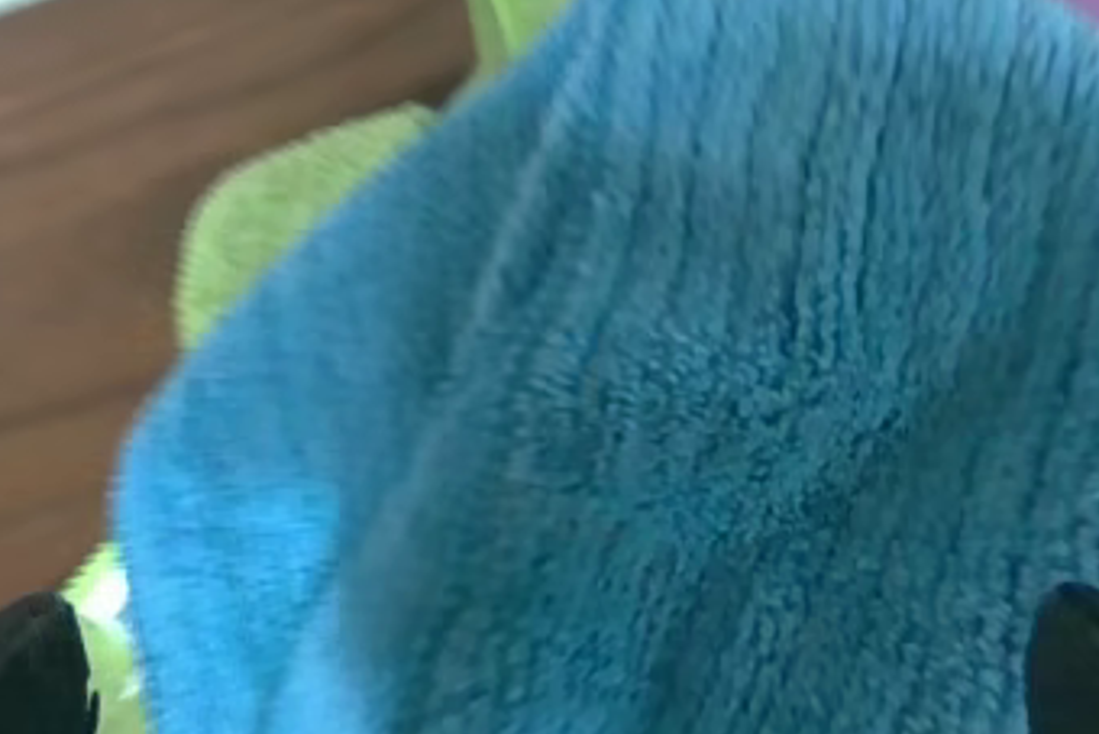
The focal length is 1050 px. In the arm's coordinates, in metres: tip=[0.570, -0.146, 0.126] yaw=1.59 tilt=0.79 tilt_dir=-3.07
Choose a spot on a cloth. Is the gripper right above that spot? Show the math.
Cloth: pixel (586, 599)
Going straight down, the gripper lands at: (555, 679)
Error right in the picture ≈ 0.004 m
Error up in the picture ≈ 0.010 m
Picture right, in the arm's axes = (cos(yaw), sin(yaw)) = (cos(1.59), sin(1.59)) = (-0.019, 1.000)
Picture up, in the arm's axes = (-sin(yaw), cos(yaw)) = (-1.000, -0.019)
Move = error right × picture right + error up × picture up = 0.004 × (-0.019, 1.000) + 0.010 × (-1.000, -0.019) = (-0.010, 0.004) m
Goal = tip + move = (0.570, -0.146) + (-0.010, 0.004) = (0.560, -0.142) m
Distance to move = √((-0.010)² + 0.004²) = 0.011 m
Lined up (within 0.02 m)? 0.011 < 0.02, so yes
